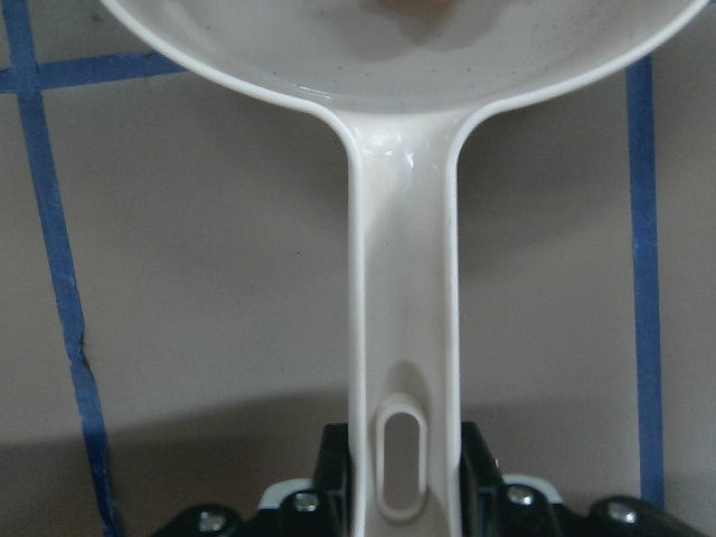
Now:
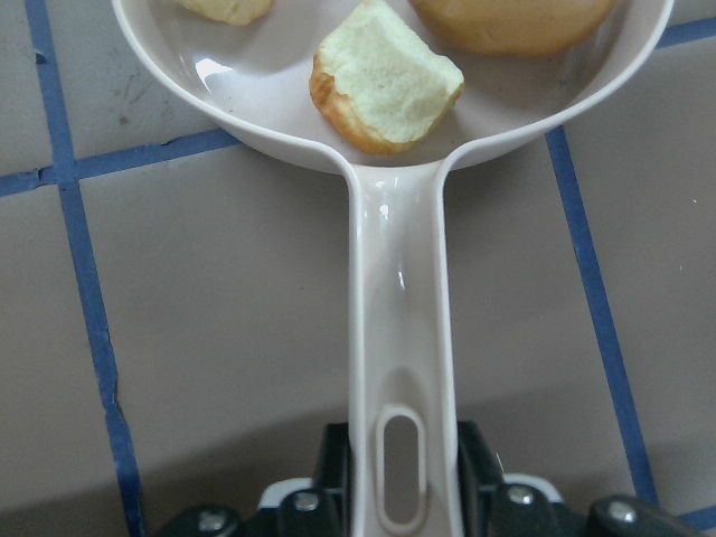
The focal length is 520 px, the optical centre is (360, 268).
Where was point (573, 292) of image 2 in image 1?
[619, 295]
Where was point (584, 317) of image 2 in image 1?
[626, 325]
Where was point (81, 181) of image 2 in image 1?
[44, 93]
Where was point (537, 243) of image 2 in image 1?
[589, 232]
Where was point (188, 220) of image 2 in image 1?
[170, 156]
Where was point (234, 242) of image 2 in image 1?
[223, 188]
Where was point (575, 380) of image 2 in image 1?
[600, 394]
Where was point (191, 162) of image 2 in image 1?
[177, 82]
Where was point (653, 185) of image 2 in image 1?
out of view
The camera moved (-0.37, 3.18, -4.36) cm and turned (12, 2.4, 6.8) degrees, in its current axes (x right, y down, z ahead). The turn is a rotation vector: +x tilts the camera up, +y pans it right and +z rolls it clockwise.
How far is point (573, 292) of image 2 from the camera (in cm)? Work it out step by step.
Match in image 1: (619, 295)
Lens distortion: small
With the camera's turn undone = (619, 295) rotated by (-12, -2.4, -6.8) degrees = (607, 375)
Parallax in y = 375 - 292 = 83 px
Pixels from centre = 375 - 268 = 107 px
Depth = (focal length × move down - pixels from centre × move ahead) / parallax = (520 × 3.18 - 107 × (-4.36)) / 83 = (1653.6 - (-466.52)) / 83 = 2120.12 / 83 = 25.5 cm
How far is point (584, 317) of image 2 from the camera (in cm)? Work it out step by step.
Match in image 1: (626, 325)
Lens distortion: small
With the camera's turn undone = (626, 325) rotated by (-12, -2.4, -6.8) degrees = (620, 405)
Parallax in y = 405 - 317 = 88 px
Pixels from centre = 405 - 268 = 137 px
Depth = (focal length × move down - pixels from centre × move ahead) / parallax = (520 × 3.18 - 137 × (-4.36)) / 88 = (1653.6 - (-597.32)) / 88 = 2250.92 / 88 = 25.6 cm
